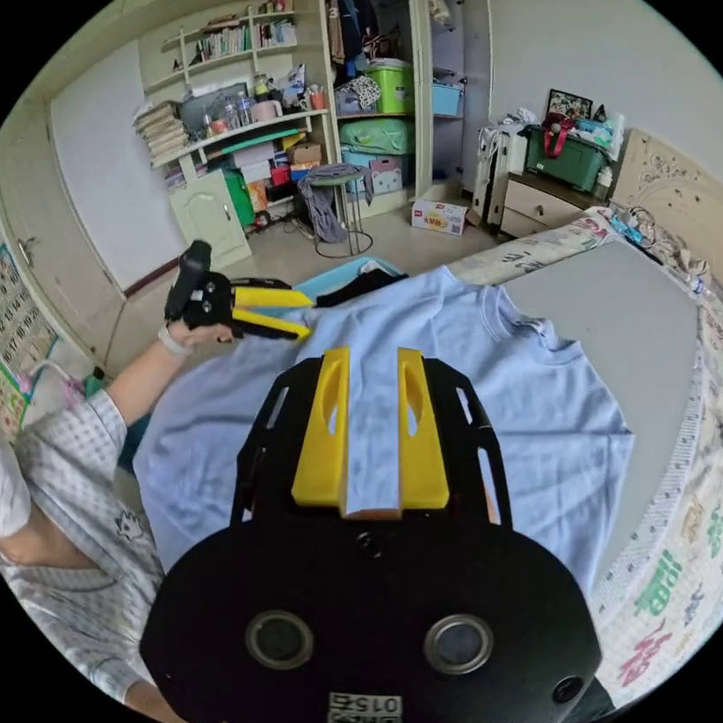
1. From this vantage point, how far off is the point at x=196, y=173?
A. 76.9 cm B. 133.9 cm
B
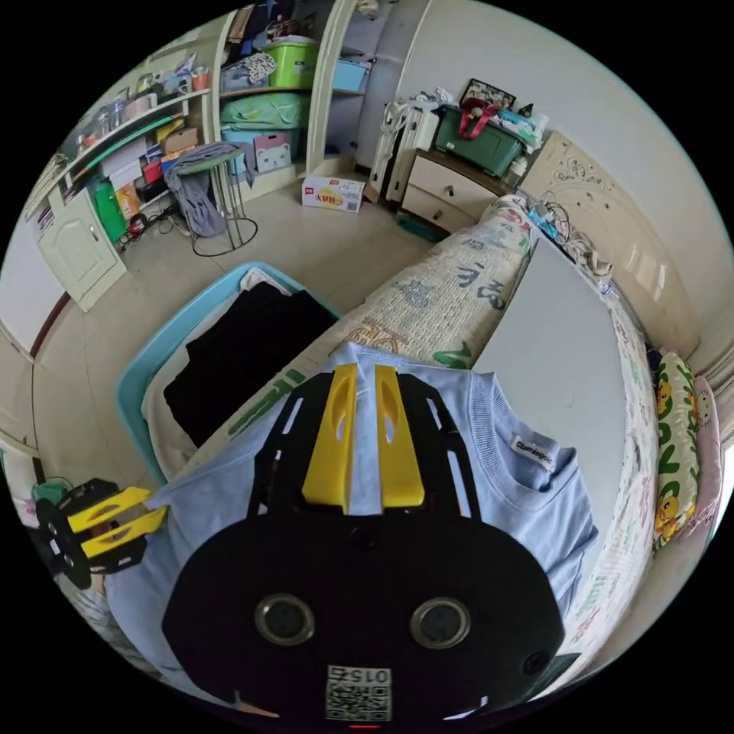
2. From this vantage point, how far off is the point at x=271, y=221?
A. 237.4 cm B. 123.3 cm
B
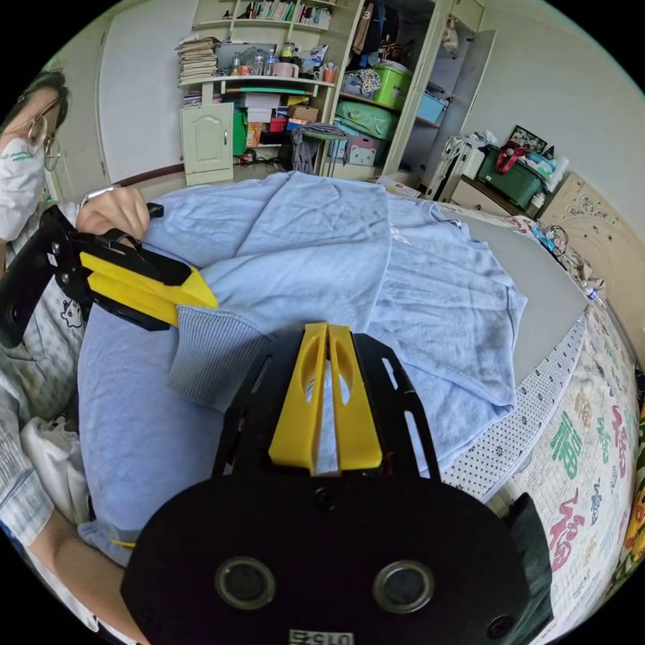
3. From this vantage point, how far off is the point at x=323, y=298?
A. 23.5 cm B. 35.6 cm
A
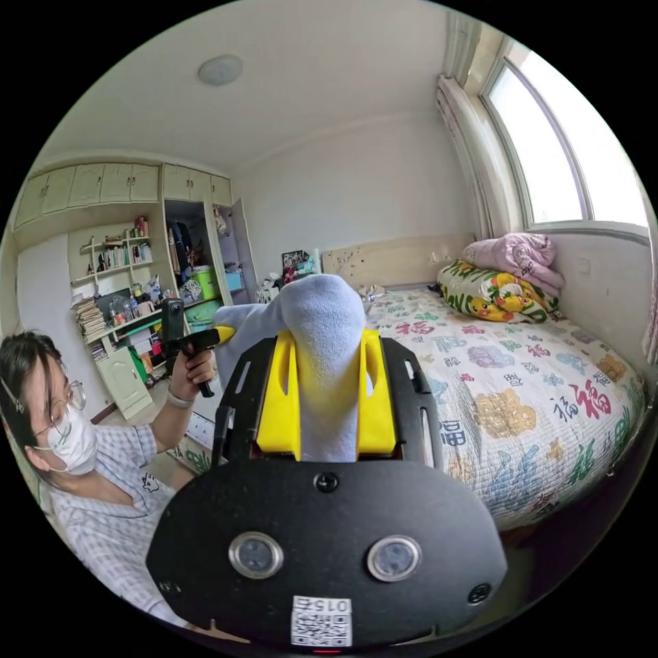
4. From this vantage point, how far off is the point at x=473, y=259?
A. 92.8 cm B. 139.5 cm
B
